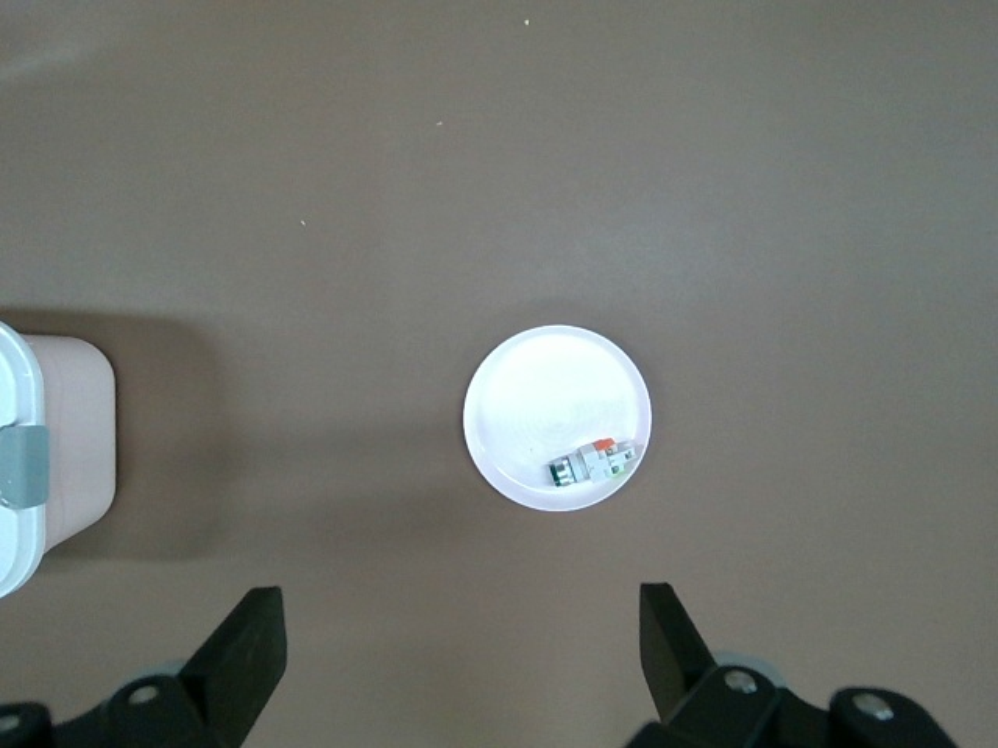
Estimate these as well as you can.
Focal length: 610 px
The breadth of the white plate is about 18.5 centimeters.
